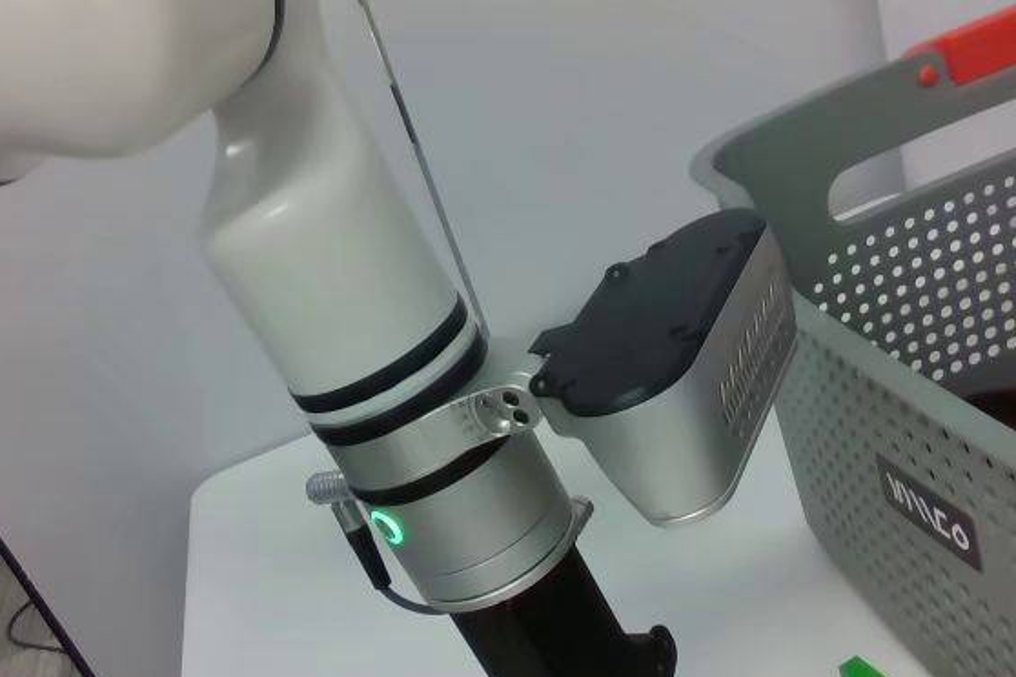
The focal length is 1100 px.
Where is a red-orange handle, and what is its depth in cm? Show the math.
Position in the image: (976, 51)
Opposite edges: (960, 28), (980, 77)
Span in pixels = sqrt((980 - 960)^2 + (77 - 28)^2) = 53 px
Real span ≈ 2.3 cm
Distance from the camera = focal length * real span / span in pixels = 1100 * 2.3 / 53 = 47.7 cm
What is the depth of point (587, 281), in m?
0.823
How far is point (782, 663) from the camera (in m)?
0.468
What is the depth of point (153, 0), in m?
0.247
